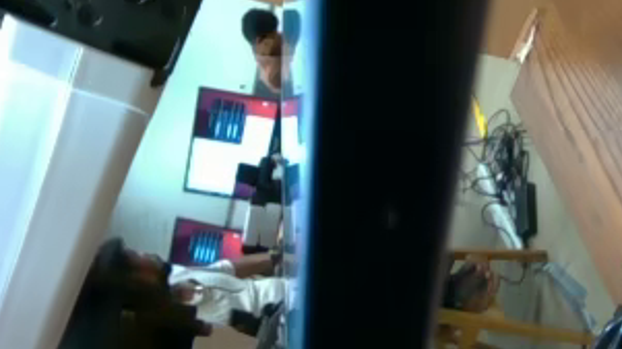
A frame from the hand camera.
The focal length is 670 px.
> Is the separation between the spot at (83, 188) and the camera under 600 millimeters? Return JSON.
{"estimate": true}
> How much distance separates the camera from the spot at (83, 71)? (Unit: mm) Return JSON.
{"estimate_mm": 220}
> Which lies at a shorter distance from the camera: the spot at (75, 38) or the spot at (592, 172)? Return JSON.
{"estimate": "spot at (75, 38)"}
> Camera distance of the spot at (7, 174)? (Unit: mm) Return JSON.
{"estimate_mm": 243}
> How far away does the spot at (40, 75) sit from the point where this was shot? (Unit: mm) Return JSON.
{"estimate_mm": 221}
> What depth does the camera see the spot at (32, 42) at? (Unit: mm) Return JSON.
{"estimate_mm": 214}
